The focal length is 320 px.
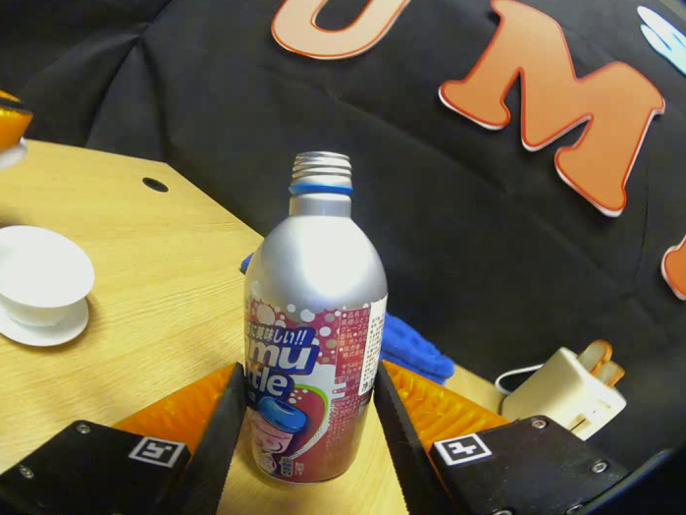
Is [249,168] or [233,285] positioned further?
[249,168]

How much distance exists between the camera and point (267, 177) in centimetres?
54.1

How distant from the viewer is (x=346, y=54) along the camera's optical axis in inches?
16.13

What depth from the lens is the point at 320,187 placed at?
114 millimetres

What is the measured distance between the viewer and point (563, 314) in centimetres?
38.2

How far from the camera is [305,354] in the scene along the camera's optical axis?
106 millimetres

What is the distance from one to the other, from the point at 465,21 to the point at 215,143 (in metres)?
0.521

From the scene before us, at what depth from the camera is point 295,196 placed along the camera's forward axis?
11.7 cm

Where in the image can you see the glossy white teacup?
(36, 270)

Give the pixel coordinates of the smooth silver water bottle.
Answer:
(315, 330)

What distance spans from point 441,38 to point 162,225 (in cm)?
53.8

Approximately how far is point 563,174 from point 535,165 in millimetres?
45

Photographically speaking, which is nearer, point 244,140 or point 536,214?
point 536,214

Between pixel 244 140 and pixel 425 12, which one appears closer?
pixel 425 12

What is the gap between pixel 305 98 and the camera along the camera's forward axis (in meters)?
0.467

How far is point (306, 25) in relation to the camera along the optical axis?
413 mm

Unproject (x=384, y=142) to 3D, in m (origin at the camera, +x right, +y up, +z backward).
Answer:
(0.064, 0.189, -0.430)

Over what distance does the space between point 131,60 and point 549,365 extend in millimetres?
1016

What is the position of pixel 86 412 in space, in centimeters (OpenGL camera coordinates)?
(-15.2, -11.7, -12.3)
